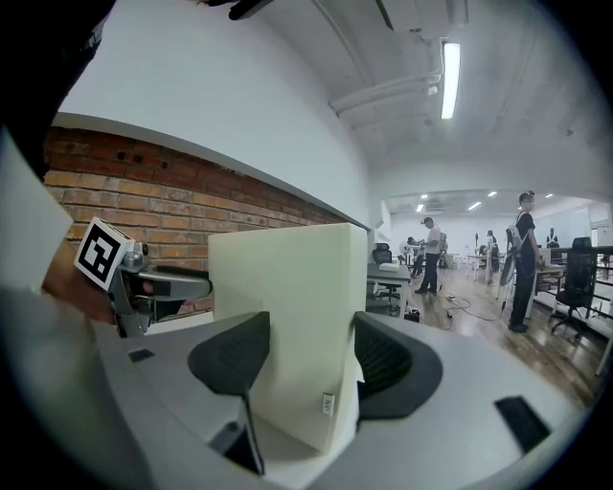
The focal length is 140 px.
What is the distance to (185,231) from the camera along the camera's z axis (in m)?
0.496

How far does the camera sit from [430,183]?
6.897 ft

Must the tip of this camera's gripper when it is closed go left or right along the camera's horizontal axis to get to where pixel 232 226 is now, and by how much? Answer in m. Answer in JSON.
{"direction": "left", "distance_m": 0.376}

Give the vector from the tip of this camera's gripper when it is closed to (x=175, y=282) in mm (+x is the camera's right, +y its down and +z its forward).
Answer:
(-156, -4, 31)

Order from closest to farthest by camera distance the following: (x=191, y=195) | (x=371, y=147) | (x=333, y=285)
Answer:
(x=333, y=285) < (x=191, y=195) < (x=371, y=147)

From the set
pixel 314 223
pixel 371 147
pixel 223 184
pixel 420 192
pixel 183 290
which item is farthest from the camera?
pixel 371 147

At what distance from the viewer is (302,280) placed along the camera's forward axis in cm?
9.3

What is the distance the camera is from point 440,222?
4.044 metres

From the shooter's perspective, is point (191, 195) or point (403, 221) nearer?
point (191, 195)

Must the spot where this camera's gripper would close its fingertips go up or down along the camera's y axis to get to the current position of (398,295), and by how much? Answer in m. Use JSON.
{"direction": "down", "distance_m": 0.910}

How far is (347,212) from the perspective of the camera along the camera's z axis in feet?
5.266

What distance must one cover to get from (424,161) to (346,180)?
6.540ft

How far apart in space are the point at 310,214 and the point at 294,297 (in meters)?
1.180

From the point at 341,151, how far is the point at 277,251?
6.095 ft

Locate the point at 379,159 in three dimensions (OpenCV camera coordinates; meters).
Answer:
(1.494, -1.766, 2.625)

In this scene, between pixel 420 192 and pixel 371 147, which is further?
pixel 371 147

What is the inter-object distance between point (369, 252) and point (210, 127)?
2933 millimetres

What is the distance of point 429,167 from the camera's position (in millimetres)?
2063

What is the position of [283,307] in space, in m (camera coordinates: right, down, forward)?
(-0.017, 0.045, 0.095)

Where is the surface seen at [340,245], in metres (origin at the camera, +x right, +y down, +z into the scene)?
(0.020, 0.001, 0.090)

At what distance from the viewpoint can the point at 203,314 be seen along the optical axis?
21.04 inches

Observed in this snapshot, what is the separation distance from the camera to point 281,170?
767 millimetres

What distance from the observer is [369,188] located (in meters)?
2.715

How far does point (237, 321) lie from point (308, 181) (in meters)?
1.042

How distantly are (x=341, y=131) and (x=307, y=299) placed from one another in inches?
84.61

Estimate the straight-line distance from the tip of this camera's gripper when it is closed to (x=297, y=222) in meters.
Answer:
1.011

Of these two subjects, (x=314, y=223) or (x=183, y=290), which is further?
(x=314, y=223)
